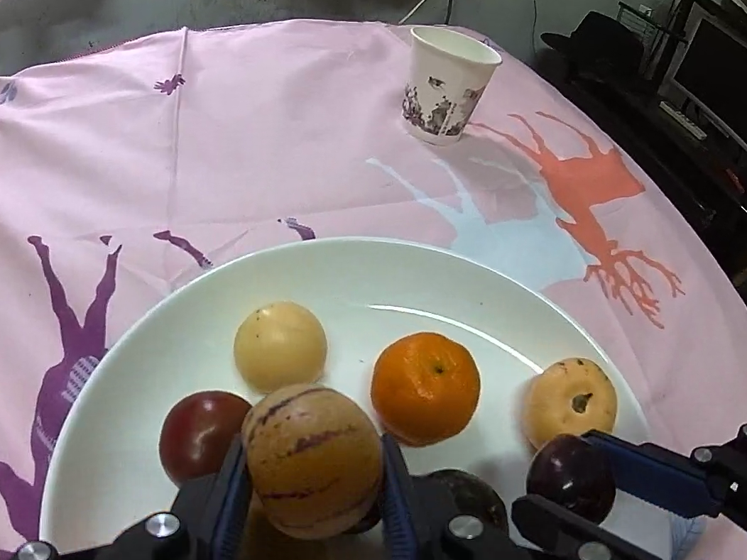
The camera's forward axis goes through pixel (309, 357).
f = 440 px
Query: How many inches is the paper cup from the camera along each axis? The axes are x right, y down, z forward; give signed x, y, z.
Result: (3.9, -7.4, 10.0)
